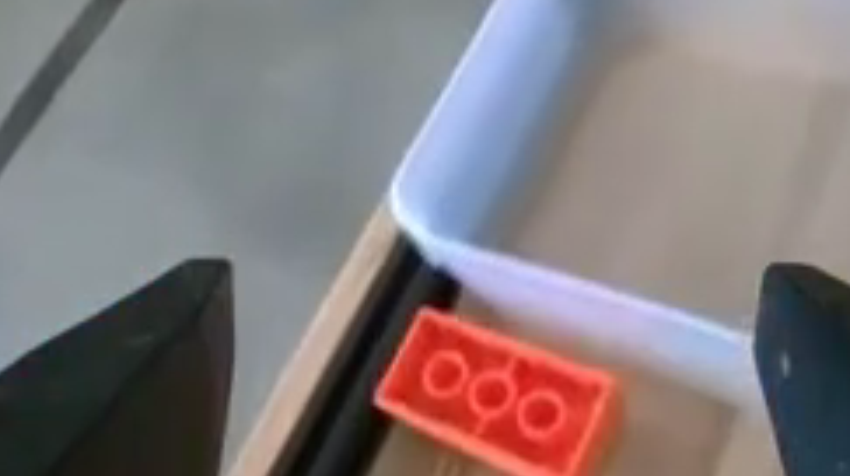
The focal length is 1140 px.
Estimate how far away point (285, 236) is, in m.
1.532
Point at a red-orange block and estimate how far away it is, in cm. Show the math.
Position in the image: (501, 397)
Opposite edges: (472, 456), (524, 345)
Apparent size = √((524 - 472)² + (456 - 345)²) = 123 px
True size ≈ 3.5 cm
Depth = focal length × true size / apparent size = 1140 × 3.5 / 123 = 32.4 cm
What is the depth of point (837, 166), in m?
0.342
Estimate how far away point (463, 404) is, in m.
0.330
